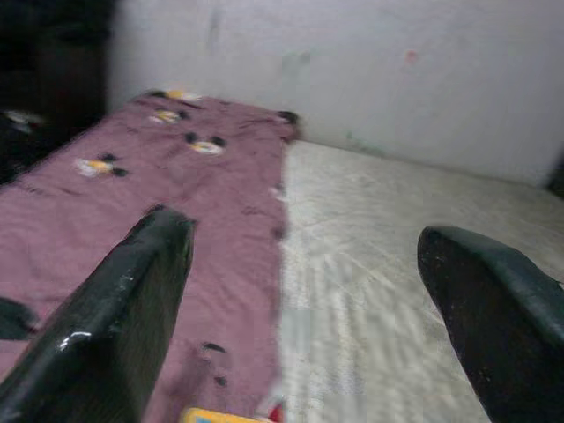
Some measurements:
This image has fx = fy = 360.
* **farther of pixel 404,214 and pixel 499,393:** pixel 404,214
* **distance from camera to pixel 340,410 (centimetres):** 48.5
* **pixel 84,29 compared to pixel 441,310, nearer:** pixel 441,310
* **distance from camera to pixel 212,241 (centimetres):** 72.5
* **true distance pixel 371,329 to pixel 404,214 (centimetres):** 50.8
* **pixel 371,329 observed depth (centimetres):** 62.6
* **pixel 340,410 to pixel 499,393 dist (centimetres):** 48.1
